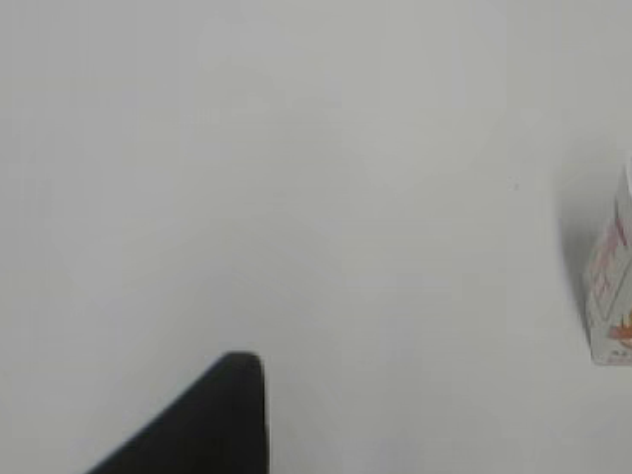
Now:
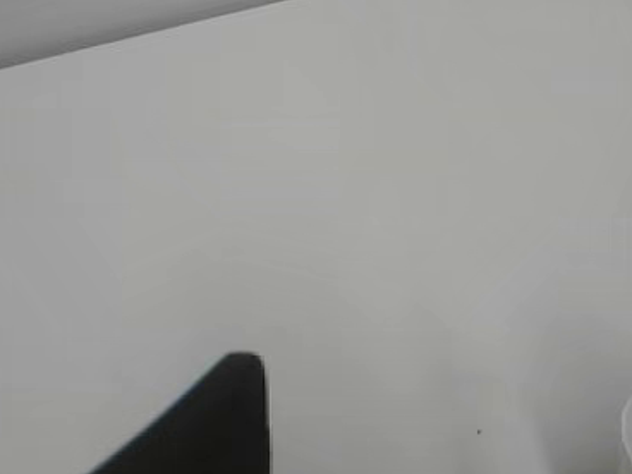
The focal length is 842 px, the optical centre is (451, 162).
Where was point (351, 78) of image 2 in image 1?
out of view
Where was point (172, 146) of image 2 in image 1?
out of view
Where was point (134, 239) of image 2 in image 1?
out of view
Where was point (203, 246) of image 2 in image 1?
[349, 16]
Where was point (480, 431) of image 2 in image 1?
[516, 186]
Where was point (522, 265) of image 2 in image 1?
[577, 100]
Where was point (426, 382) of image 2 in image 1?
[488, 147]
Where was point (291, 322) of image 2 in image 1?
[402, 83]
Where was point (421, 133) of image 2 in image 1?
out of view
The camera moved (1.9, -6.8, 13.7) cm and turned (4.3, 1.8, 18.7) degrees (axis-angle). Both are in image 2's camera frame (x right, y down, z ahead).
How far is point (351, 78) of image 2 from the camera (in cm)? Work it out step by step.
Match in image 1: out of view, so can't triangulate
Depth by eye: about 51.5 cm
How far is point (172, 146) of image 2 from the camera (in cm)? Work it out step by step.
Match in image 1: out of view, so can't triangulate
Depth by eye: about 48.9 cm
